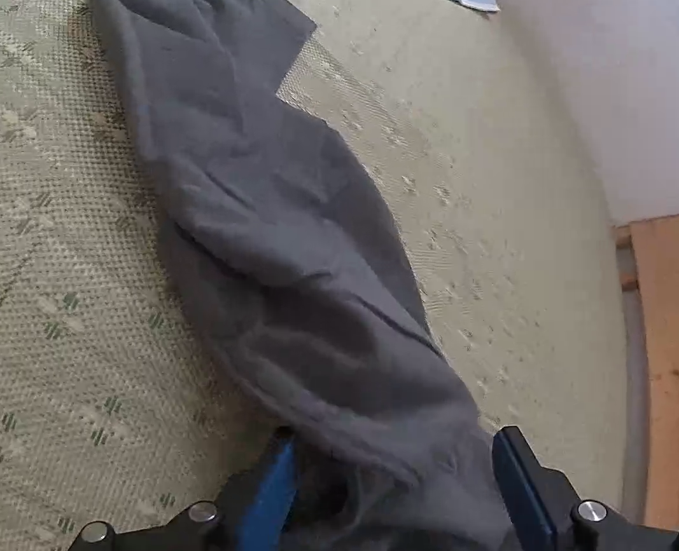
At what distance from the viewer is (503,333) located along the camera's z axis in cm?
31.7

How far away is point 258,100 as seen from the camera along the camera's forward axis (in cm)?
16.0

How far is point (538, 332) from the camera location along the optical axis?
380 millimetres

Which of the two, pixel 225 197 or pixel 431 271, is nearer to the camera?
pixel 225 197

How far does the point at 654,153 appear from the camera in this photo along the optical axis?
3.016 feet

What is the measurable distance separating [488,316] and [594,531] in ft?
0.862

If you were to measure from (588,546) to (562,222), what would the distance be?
62.3 centimetres

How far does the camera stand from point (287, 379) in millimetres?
124

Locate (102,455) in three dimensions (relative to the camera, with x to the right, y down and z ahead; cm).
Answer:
(-8.2, 5.5, 10.3)

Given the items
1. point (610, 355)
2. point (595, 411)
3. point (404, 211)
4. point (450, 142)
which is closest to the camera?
point (404, 211)

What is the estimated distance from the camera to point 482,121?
404mm

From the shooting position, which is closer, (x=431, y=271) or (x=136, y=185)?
(x=136, y=185)

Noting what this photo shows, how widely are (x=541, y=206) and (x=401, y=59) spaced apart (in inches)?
12.30

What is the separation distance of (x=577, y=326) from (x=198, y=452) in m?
0.568

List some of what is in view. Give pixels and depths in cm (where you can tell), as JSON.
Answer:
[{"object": "dark grey garment", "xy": [275, 250], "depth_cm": 12.9}, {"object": "woven mat", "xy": [20, 276]}]

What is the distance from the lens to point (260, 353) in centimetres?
12.7

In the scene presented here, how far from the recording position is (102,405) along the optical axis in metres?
0.109

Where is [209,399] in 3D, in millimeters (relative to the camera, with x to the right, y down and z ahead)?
(-50, 44, 136)
